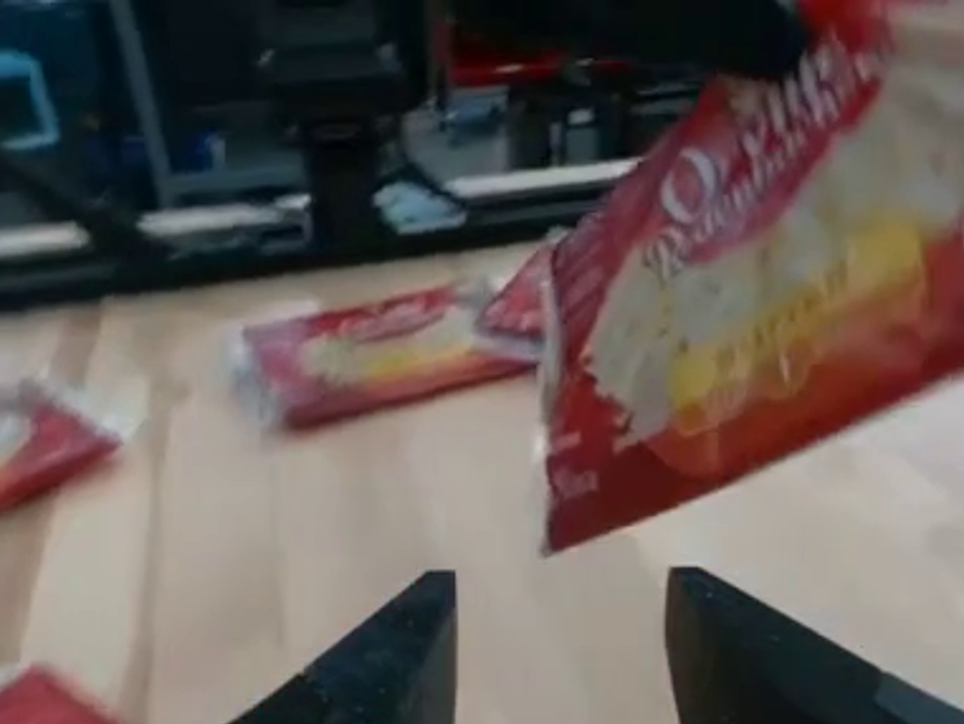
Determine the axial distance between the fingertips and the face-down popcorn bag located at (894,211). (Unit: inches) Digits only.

2.3

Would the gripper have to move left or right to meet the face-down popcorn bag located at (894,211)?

right

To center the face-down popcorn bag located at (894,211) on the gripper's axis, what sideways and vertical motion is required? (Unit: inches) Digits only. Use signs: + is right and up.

2.5, 1.8

